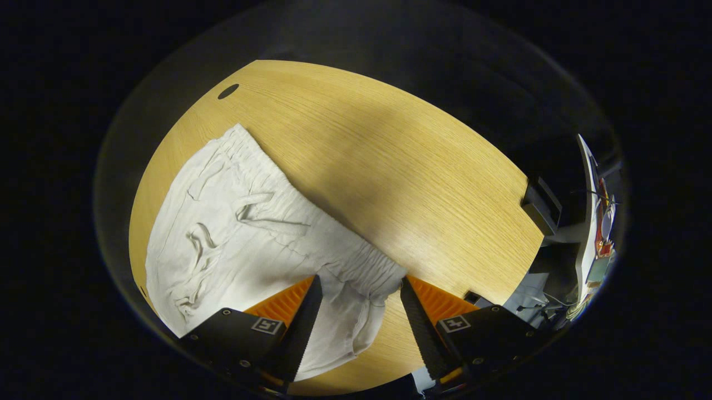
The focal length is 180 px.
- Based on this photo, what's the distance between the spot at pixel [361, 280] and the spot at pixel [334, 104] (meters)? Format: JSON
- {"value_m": 0.225}
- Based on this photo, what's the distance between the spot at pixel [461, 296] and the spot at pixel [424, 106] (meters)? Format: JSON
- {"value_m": 0.253}
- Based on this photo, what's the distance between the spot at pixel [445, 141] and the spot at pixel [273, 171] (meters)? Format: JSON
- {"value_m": 0.184}
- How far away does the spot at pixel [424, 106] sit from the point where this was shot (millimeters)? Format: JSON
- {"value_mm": 186}
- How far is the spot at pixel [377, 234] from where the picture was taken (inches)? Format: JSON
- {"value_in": 5.9}
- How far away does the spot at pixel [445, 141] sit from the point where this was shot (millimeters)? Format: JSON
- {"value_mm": 170}
